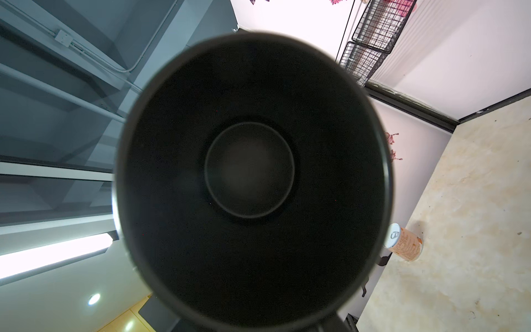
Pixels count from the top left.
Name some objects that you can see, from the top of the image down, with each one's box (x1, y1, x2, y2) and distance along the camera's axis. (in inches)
1. black wire basket: [340, 0, 416, 86]; 20.0 in
2. orange canister: [384, 223, 423, 261]; 19.8 in

